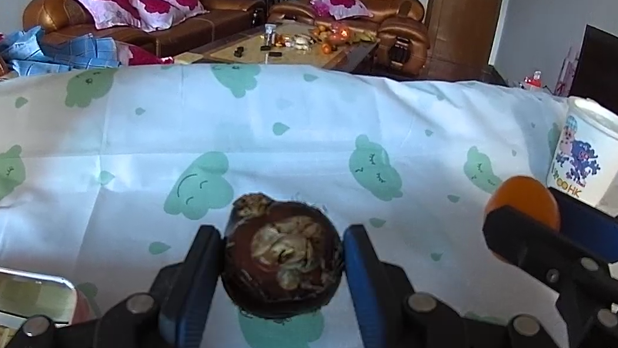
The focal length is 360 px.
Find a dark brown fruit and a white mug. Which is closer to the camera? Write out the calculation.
Dark brown fruit: at (283, 265), depth ~ 10.3 cm
White mug: at (590, 127), depth ~ 24.4 cm
Comparison: 10.3 < 24.4
Closer: dark brown fruit
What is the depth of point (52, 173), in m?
0.244
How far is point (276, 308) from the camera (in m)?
0.102
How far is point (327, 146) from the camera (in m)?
0.309
